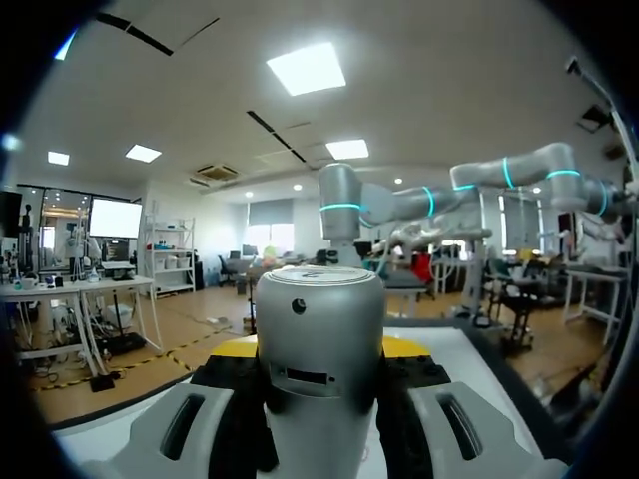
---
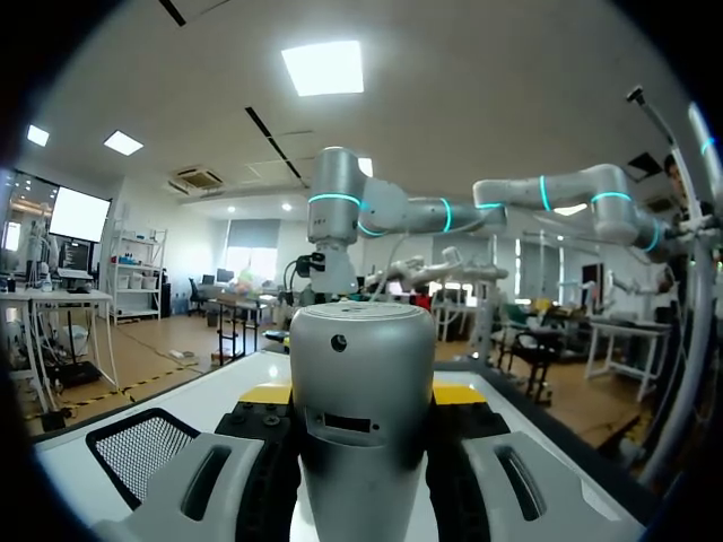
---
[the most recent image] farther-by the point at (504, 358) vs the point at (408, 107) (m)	0.8
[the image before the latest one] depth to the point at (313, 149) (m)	3.2
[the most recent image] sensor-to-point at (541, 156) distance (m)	2.0
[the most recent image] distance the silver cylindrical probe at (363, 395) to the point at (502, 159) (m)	3.2
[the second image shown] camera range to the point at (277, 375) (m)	0.5
